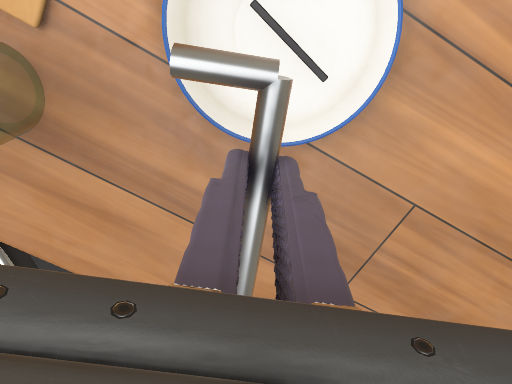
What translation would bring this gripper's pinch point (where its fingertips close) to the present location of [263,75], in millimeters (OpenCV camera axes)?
(1, -43, -36)

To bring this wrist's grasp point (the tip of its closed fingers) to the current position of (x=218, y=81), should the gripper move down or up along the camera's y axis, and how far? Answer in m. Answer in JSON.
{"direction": "up", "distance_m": 0.041}

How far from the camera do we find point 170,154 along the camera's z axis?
0.376 m

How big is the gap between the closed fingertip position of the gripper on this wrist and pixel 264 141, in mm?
27

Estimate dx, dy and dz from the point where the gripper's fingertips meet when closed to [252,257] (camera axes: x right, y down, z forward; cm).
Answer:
(-0.4, 4.9, 0.8)

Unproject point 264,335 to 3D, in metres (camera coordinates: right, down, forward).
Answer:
(0.002, 0.027, 0.070)

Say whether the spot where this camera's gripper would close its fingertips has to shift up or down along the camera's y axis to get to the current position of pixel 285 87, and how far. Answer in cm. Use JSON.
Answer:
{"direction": "up", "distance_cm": 3.9}

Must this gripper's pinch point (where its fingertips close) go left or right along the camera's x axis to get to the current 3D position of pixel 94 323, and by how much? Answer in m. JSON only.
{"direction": "left", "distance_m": 0.031}

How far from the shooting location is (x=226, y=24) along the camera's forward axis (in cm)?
31.5

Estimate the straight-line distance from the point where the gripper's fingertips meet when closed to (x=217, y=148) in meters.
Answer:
0.172

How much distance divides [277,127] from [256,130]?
11 mm

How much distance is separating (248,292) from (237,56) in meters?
0.136

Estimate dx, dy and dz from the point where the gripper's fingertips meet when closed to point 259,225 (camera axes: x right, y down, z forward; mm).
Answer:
(0, 29, -1)

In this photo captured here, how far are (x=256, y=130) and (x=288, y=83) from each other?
0.028 meters

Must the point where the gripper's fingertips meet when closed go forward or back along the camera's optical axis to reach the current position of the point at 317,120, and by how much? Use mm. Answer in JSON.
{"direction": "forward", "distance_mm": 116}

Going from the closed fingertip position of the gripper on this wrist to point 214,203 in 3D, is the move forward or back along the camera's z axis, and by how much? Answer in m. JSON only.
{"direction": "back", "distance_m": 0.069}

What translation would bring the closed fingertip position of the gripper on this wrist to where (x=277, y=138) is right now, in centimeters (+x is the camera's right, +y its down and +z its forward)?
(0.9, -1.6, -2.2)

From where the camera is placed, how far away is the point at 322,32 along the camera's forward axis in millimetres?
318

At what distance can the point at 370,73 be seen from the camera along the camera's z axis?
303 mm

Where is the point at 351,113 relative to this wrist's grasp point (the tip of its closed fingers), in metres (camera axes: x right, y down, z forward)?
(0.076, -0.054, 0.098)
